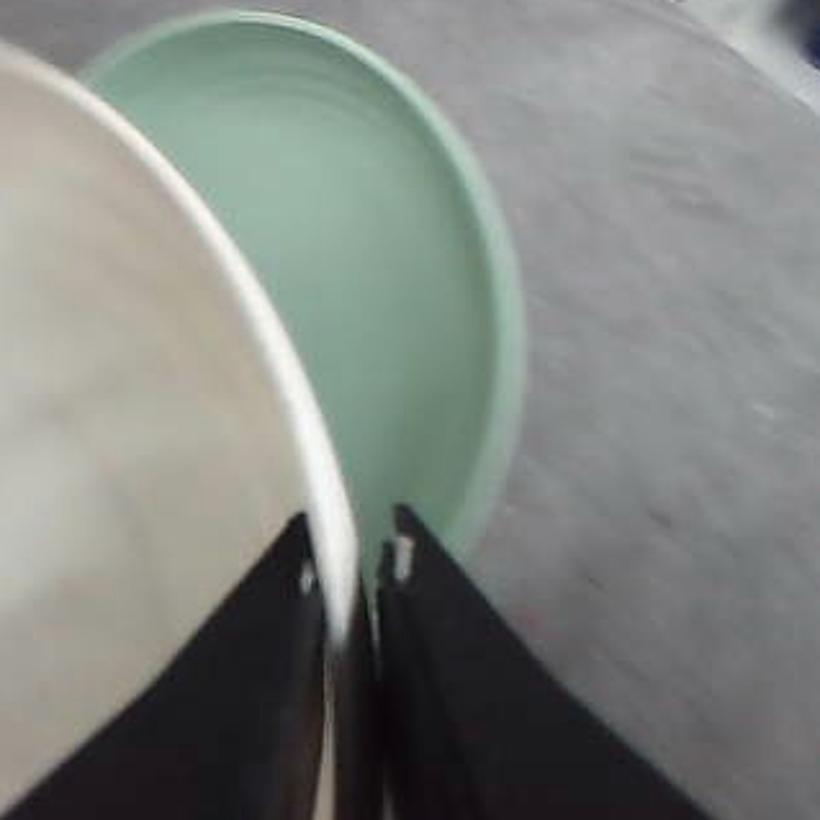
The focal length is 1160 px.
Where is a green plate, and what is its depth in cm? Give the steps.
Pixel: (335, 173)
Opposite edges: (219, 12), (495, 494)
Apparent span = √((495 - 219)² + (494 - 12)²) = 555 px
Real span ≈ 16.6 cm
Distance = focal length · real span / apparent span = 1160 · 16.6 / 555 = 34.7 cm
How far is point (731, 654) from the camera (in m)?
0.465
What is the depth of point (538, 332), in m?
0.557
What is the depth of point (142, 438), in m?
0.169
